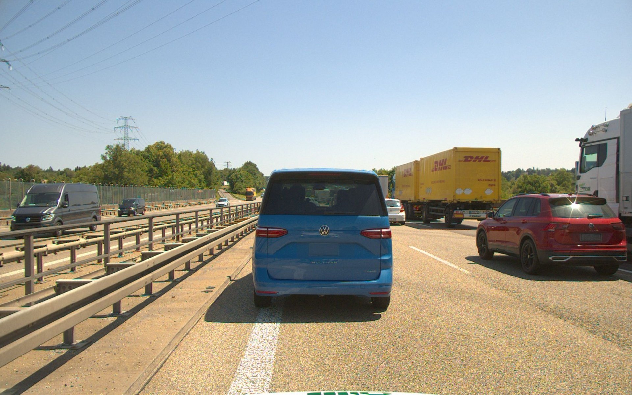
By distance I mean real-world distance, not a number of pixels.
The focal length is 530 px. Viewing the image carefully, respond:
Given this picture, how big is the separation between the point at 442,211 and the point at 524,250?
72.2 ft

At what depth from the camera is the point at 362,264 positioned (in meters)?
6.68

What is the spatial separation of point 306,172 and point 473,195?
22.5 metres

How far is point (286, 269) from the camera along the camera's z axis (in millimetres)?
6669

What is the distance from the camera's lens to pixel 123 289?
5406mm

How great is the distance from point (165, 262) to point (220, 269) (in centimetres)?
350

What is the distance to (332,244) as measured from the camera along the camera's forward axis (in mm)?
6800

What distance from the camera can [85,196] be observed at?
28.8 m

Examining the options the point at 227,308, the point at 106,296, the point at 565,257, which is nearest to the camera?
the point at 106,296

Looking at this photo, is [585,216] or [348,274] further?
[585,216]

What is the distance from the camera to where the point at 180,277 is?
31.0ft

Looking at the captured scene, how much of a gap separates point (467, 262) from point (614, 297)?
4576 millimetres

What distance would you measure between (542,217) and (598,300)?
2.78 meters

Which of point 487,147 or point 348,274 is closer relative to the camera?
point 348,274

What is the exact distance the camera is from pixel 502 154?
1091 inches

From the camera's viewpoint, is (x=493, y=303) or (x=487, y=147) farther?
(x=487, y=147)

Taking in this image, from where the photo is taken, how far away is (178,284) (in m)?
8.70

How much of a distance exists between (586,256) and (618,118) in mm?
5286

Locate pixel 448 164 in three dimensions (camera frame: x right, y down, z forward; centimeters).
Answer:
(683, -154, 2859)

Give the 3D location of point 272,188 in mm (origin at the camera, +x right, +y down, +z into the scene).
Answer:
(-617, -71, 6750)

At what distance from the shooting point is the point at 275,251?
6691mm

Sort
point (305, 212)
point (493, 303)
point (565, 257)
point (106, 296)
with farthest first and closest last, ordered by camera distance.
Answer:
point (565, 257), point (493, 303), point (305, 212), point (106, 296)

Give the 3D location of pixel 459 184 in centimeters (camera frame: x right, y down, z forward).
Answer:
(718, -51, 2762)
